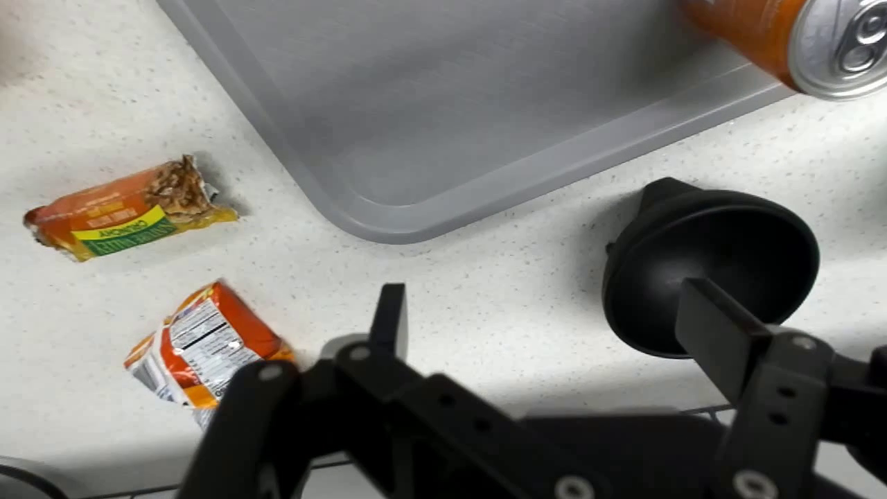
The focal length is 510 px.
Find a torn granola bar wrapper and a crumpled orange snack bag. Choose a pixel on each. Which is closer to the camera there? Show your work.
Torn granola bar wrapper: at (124, 215), depth ~ 30.7 cm
Crumpled orange snack bag: at (212, 339), depth ~ 37.0 cm
Compare the depths: 30.7 < 37.0
Closer: torn granola bar wrapper
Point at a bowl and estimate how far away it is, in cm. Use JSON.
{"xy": [748, 236], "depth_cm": 31.7}
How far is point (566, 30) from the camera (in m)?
0.268
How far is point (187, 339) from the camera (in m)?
0.369
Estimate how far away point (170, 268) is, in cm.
36.8
